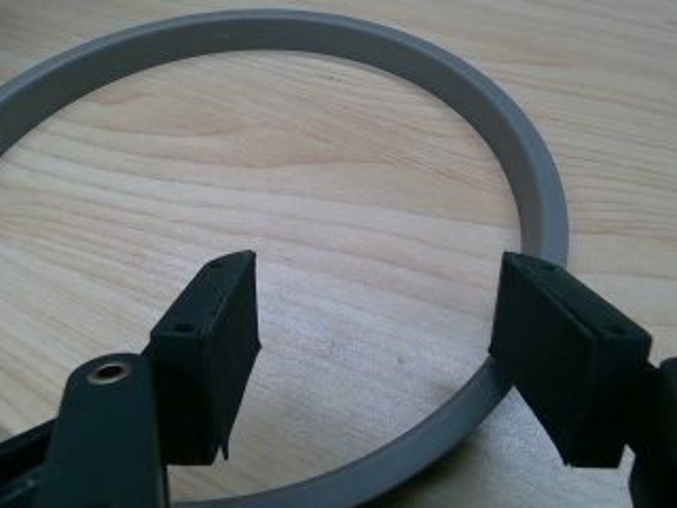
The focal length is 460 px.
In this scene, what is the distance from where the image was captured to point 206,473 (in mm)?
106

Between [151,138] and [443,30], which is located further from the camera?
[443,30]

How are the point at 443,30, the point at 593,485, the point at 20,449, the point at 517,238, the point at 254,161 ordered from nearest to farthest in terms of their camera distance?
the point at 20,449 → the point at 593,485 → the point at 517,238 → the point at 254,161 → the point at 443,30

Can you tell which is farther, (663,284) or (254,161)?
(254,161)

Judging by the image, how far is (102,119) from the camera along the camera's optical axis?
0.609ft

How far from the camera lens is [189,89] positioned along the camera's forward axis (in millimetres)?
198

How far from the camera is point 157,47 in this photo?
0.672 ft

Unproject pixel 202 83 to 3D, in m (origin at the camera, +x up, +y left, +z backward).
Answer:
(0.075, 0.060, -0.200)

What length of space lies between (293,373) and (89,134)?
13.1 centimetres

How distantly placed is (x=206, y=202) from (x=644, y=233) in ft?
0.479

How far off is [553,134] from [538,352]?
0.424ft

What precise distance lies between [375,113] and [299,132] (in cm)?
3.3

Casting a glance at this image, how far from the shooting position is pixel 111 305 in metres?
0.133

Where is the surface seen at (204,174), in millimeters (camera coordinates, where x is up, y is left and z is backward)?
(29, 49, -166)

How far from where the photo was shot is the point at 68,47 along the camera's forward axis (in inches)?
8.67

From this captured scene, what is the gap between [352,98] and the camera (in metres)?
0.194

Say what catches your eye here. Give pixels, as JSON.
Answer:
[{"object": "grey ring", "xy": [525, 149]}]

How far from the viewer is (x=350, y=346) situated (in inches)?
4.94
